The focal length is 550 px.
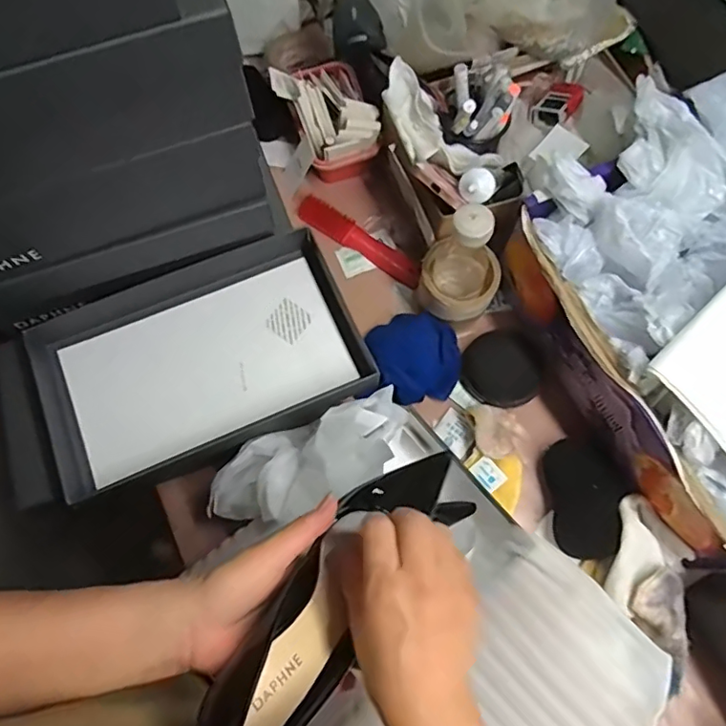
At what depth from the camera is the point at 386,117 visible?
68.4 cm

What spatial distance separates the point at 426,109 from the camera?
0.674 metres

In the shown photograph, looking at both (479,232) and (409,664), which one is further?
(479,232)

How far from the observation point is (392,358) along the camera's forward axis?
65.0 centimetres

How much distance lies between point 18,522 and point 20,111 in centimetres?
131.6

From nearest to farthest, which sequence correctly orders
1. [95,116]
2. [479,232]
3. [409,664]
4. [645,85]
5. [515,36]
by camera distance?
[409,664], [95,116], [479,232], [645,85], [515,36]

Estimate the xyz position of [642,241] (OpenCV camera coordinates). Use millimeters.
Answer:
(269, -117, 529)

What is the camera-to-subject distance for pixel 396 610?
31.5 cm

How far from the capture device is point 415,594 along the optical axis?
0.320m

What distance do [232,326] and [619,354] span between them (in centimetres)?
39.0

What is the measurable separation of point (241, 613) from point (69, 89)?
1.158 feet

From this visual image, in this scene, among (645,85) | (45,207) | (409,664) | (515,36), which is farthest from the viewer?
(515,36)

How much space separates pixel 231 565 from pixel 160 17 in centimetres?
34.1

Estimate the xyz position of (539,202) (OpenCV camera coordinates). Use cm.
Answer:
(18.4, -16.8, 57.4)

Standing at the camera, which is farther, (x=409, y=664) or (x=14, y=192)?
(x=14, y=192)

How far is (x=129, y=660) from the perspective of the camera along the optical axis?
0.325 metres

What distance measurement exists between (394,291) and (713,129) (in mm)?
385

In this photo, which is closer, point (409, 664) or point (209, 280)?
point (409, 664)

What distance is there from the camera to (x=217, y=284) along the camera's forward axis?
593 mm

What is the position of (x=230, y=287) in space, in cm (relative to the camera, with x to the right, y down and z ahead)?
(-14.4, -8.3, 59.9)

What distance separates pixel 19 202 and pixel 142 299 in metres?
0.163

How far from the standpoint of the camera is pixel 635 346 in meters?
0.513

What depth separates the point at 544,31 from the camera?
0.659 metres
